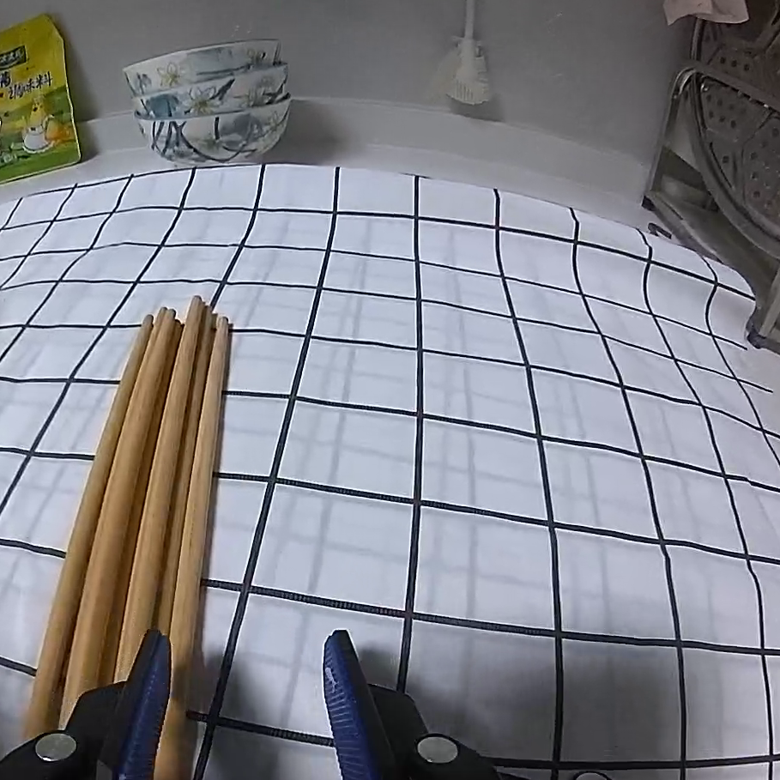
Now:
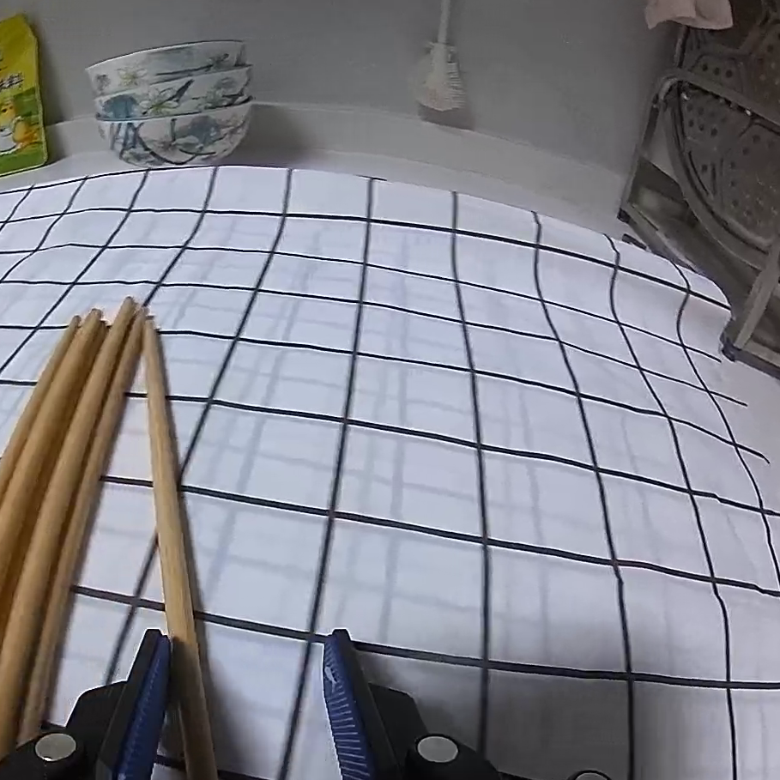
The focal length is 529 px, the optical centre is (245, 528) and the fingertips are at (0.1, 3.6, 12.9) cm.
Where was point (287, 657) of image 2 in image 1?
[388, 633]
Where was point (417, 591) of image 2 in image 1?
[496, 571]
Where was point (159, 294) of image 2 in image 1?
[225, 293]
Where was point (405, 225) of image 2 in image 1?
[451, 222]
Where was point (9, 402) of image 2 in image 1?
[91, 401]
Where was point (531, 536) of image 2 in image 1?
[590, 519]
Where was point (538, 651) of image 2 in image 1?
[601, 621]
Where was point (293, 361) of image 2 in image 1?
[364, 358]
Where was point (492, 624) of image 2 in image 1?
[562, 598]
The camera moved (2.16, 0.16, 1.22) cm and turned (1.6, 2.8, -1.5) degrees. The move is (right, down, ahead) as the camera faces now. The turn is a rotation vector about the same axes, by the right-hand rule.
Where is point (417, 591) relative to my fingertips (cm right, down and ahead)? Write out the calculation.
Match in image 1: (496, 571)
Lens distortion: too large to triangulate
Depth ≈ 13.8 cm
Right of the camera ≈ 4.7 cm
Down from the camera ≈ 1.7 cm
Offset = (right, down, depth) - fingertips = (4.7, 1.7, 13.8) - (0.1, 3.6, 12.9) = (4.6, -1.9, 0.9) cm
Would the fingertips close on that exact spot? maybe
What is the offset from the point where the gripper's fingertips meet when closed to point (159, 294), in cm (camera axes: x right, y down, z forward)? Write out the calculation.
Match in image 1: (225, 293)
Lens distortion: too large to triangulate
Depth ≈ 22.5 cm
Right of the camera ≈ -4.0 cm
Down from the camera ≈ -10.8 cm
Offset = (right, down, depth) - fingertips = (-4.0, -10.8, 22.5) - (0.1, 3.6, 12.9) = (-4.1, -14.4, 9.6) cm
Would the fingertips close on that exact spot? no
